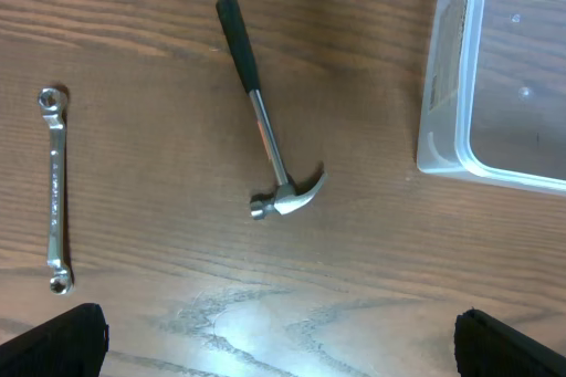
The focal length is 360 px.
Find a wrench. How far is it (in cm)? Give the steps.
Location: (52, 98)
Edges: (52, 87), (59, 293)
Span in the image = sqrt((59 - 52)^2 + (293 - 87)^2) = 206 px
Real span: about 16.8 cm
Depth = focal length * real span / span in the image = 360 * 16.8 / 206 = 29.4 cm
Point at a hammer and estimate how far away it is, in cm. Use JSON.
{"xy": [283, 202], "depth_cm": 28.4}
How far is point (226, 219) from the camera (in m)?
0.295
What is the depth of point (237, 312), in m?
0.293
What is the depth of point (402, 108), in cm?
30.0
